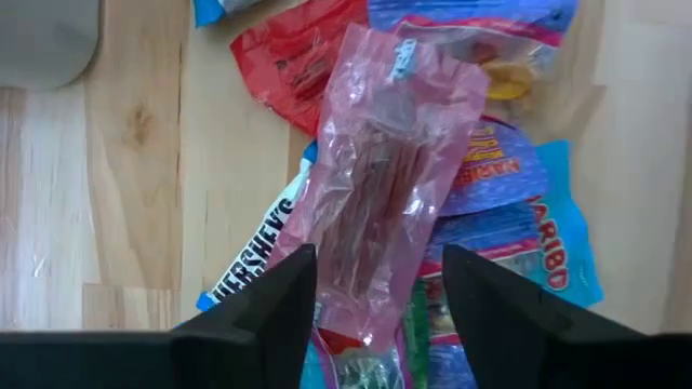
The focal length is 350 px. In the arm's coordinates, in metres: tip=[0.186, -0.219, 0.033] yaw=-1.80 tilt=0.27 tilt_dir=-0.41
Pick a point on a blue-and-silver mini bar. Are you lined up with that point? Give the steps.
Blue-and-silver mini bar: at (254, 259)
Spot straight below the gripper: (374, 245)
Offset right in the image ≈ -0.047 m
Offset up in the image ≈ -0.008 m
Image right, in the arm's axes = (cos(yaw), sin(yaw)) = (cos(-1.80), sin(-1.80)) = (-0.227, -0.974)
Image up, in the arm's axes = (-sin(yaw), cos(yaw)) = (0.974, -0.227)
Move = offset right × image right + offset up × image up = -0.047 × (-0.227, -0.974) + (-0.008) × (0.974, -0.227) = (0.003, 0.048) m
Target = tip + move = (0.186, -0.219) + (0.003, 0.048) = (0.189, -0.171) m
Length of the move = √(0.003² + 0.048²) = 0.048 m
Lined up (within 0.02 m)? 0.048 ≥ 0.02, so no
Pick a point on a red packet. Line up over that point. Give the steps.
Red packet: at (287, 58)
Spot straight below the gripper: (374, 245)
Offset right in the image ≈ -0.033 m
Offset up in the image ≈ 0.071 m
Image right, in the arm's axes = (cos(yaw), sin(yaw)) = (cos(-1.80), sin(-1.80)) = (-0.227, -0.974)
Image up, in the arm's axes = (-sin(yaw), cos(yaw)) = (0.974, -0.227)
Move = offset right × image right + offset up × image up = -0.033 × (-0.227, -0.974) + 0.071 × (0.974, -0.227) = (0.077, 0.016) m
Target = tip + move = (0.186, -0.219) + (0.077, 0.016) = (0.263, -0.203) m
Length of the move = √(0.077² + 0.016²) = 0.079 m
Lined up to begin with (within 0.02 m)? 0.079 ≥ 0.02, so no
